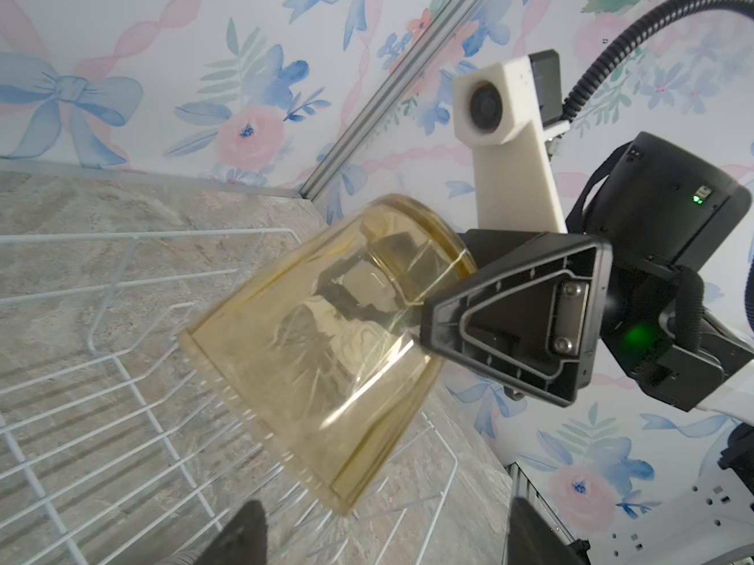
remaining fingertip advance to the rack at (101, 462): 0.151 m
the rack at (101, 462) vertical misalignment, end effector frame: down: 0.148 m
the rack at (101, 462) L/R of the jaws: left
